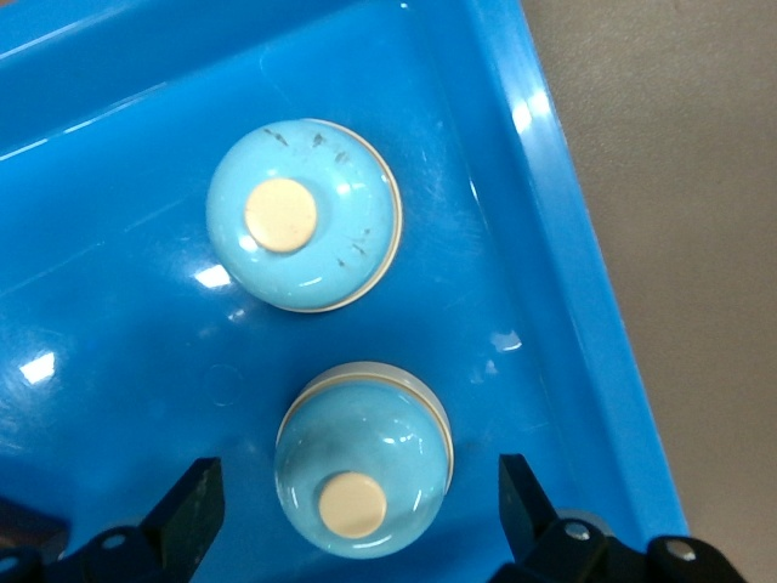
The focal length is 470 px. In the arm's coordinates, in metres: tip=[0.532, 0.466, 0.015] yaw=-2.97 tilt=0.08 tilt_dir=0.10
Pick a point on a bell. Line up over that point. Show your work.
Bell: at (362, 462)
Spot straight below the gripper: (360, 464)
Error right in the picture ≈ 0.004 m
Error up in the picture ≈ 0.011 m
Picture right, in the arm's axes = (cos(yaw), sin(yaw)) = (cos(-2.97), sin(-2.97)) = (-0.985, -0.171)
Picture up, in the arm's axes = (-sin(yaw), cos(yaw)) = (0.171, -0.985)
Move = error right × picture right + error up × picture up = 0.004 × (-0.985, -0.171) + 0.011 × (0.171, -0.985) = (-0.002, -0.012) m
Goal = tip + move = (0.532, 0.466) + (-0.002, -0.012) = (0.530, 0.454) m
Length of the move = √((-0.002)² + (-0.012)²) = 0.012 m
Lined up to begin with (within 0.02 m)? 0.012 < 0.02, so yes
